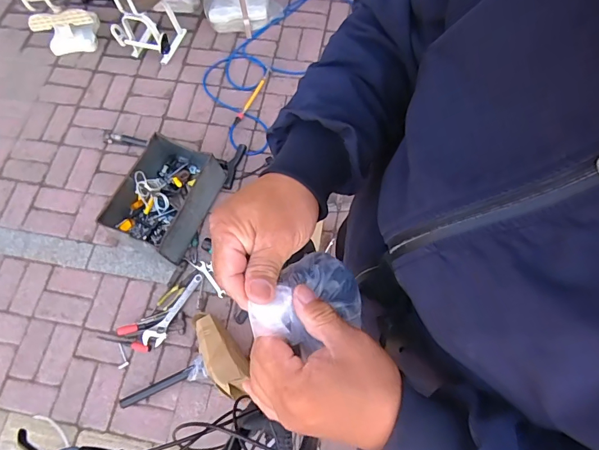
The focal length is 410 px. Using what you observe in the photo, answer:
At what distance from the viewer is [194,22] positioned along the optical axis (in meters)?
1.925

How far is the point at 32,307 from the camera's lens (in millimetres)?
1419

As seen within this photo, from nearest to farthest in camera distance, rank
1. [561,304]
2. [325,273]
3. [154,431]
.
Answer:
1. [561,304]
2. [325,273]
3. [154,431]

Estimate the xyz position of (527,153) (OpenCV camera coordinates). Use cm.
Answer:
(12.7, -4.0, 22.7)

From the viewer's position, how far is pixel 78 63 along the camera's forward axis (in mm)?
1801

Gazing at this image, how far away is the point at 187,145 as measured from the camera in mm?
1636

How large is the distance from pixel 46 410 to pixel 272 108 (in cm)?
134.0

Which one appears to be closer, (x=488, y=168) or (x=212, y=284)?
(x=488, y=168)

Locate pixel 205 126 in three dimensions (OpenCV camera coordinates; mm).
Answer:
(-385, -404, 1682)

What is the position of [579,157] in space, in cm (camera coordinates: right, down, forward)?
(14.2, -3.4, 20.7)

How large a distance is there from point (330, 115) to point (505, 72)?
0.469 ft

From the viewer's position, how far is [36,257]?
1491 mm

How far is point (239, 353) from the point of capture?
123.2cm

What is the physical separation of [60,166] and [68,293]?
52.1cm

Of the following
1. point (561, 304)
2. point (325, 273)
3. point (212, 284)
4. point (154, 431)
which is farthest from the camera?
point (212, 284)

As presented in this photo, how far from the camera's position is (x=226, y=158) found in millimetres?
1631

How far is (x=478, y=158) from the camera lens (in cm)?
24.8

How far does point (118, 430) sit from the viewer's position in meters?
1.237

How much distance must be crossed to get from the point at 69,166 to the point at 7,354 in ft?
2.336

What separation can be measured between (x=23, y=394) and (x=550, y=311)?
5.101 ft

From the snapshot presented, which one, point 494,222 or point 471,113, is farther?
point 471,113

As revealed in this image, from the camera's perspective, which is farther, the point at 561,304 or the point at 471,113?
the point at 471,113

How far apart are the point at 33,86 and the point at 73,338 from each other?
1.102 metres
